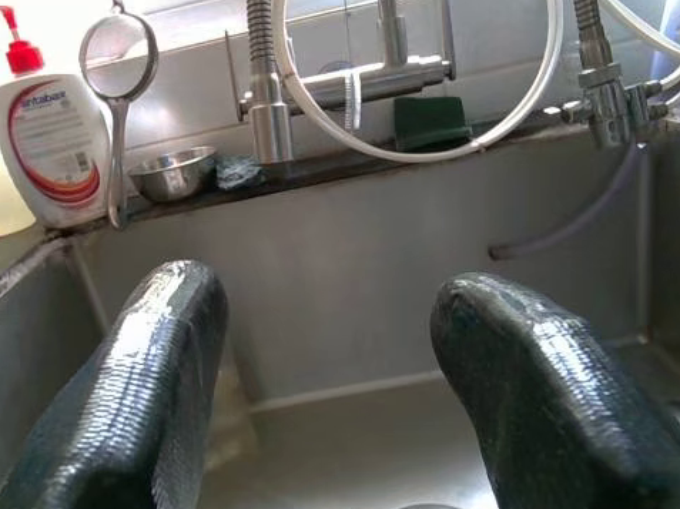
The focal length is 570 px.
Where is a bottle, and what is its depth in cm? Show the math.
Position in the image: (52, 127)
Opposite edges: (29, 41), (75, 224)
Apparent span = sqrt((75 - 29)**2 + (224 - 41)**2) = 189 px
True span ~ 16.0 cm
Depth = focal length * true span / apparent span = 570 * 16.0 / 189 = 48.3 cm
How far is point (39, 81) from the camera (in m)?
0.478
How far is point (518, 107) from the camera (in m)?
0.484
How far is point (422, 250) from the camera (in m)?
0.524
